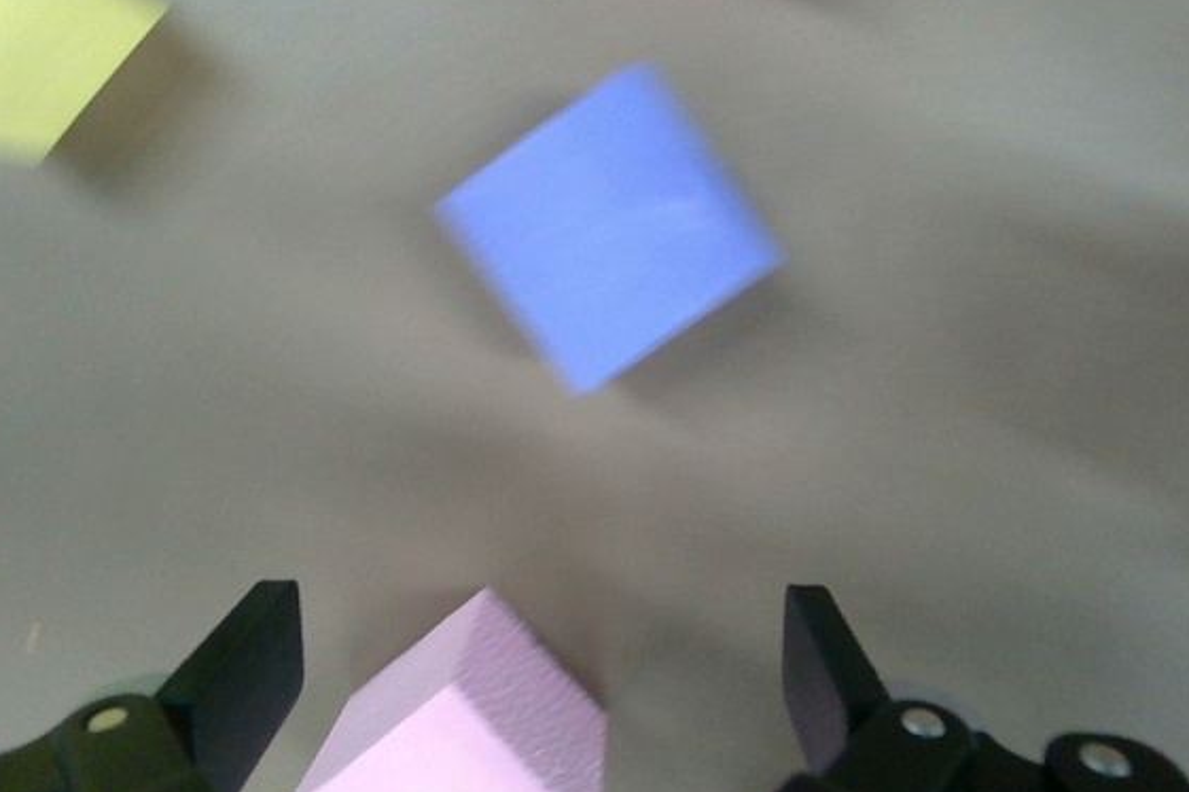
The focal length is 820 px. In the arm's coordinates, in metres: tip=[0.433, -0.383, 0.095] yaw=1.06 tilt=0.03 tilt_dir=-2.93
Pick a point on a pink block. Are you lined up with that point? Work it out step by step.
Pink block: at (465, 721)
Spot straight below the gripper: (568, 490)
Error right in the image ≈ -0.024 m
Error up in the image ≈ -0.045 m
Image right, in the arm's axes = (cos(yaw), sin(yaw)) = (cos(1.06), sin(1.06)) = (0.489, 0.872)
Image up, in the arm's axes = (-sin(yaw), cos(yaw)) = (-0.872, 0.489)
Move = error right × image right + error up × image up = -0.024 × (0.489, 0.872) + (-0.045) × (-0.872, 0.489) = (0.028, -0.043) m
Target = tip + move = (0.433, -0.383) + (0.028, -0.043) = (0.461, -0.426) m
Distance to move = √(0.028² + (-0.043)²) = 0.051 m
Lined up (within 0.02 m)? 0.051 ≥ 0.02, so no
